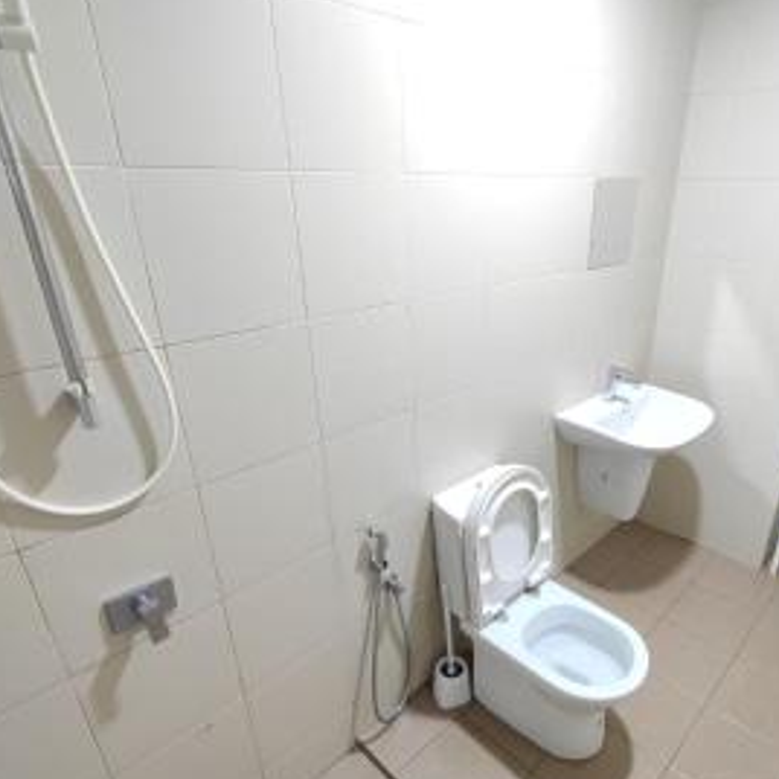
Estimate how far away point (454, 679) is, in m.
1.758
